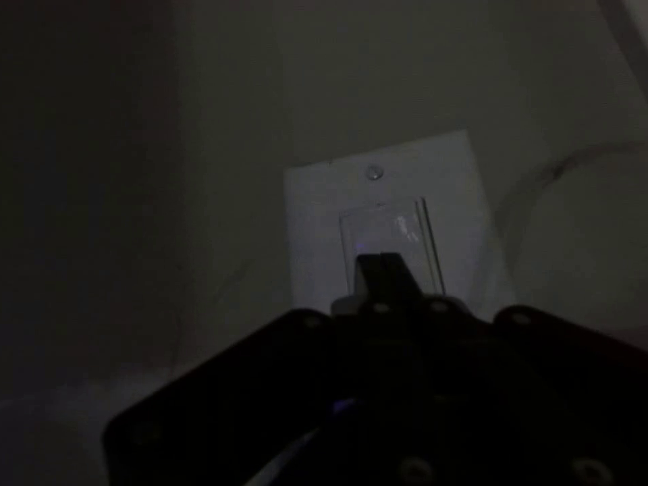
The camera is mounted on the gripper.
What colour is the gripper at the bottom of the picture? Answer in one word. Black
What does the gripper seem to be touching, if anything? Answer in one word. Switch
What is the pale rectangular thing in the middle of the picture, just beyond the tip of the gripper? It looks like a light switch with a wide, flat rocker on a white plate.
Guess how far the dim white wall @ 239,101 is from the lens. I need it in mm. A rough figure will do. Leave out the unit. 238
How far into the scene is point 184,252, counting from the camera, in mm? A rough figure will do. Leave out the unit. 213
